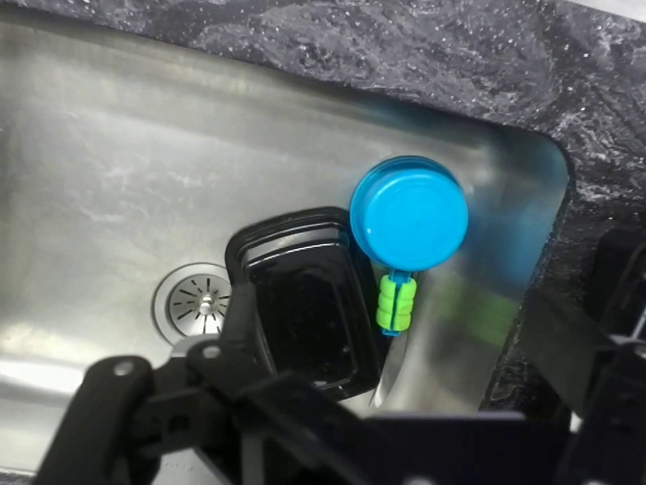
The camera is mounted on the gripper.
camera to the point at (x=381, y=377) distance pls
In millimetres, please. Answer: 593 millimetres.
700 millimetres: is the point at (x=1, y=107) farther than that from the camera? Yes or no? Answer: No.
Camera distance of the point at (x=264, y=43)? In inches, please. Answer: 12.9 inches.
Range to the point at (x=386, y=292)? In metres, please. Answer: 0.524 metres.
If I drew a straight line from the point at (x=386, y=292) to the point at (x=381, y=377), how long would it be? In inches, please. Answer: 5.1 inches.
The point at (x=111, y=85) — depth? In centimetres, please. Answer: 45.5 centimetres.
